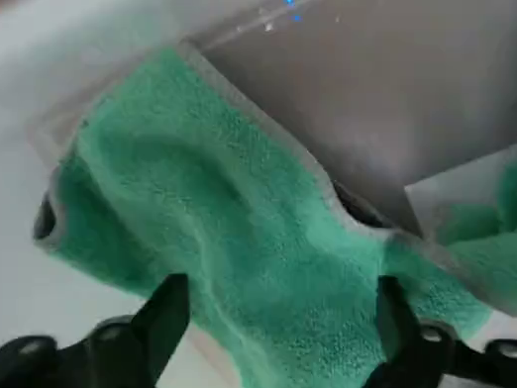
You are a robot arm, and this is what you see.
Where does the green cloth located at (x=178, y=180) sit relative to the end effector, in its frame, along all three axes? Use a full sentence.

The displacement from the fingertips to the green cloth located at (x=178, y=180) in the end-effector frame is 1.4 inches left, 1.8 inches up and 0.6 inches back.

